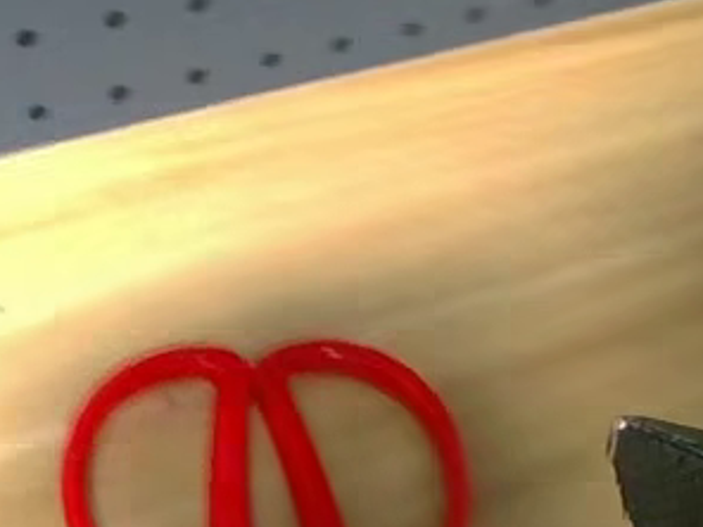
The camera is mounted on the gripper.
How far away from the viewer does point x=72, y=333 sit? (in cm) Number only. 24.7
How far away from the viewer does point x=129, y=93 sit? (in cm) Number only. 30.2
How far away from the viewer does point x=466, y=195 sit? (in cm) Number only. 30.2
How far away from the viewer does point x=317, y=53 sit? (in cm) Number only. 32.8
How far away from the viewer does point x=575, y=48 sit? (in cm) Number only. 36.0
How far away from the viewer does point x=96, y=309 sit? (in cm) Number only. 25.3
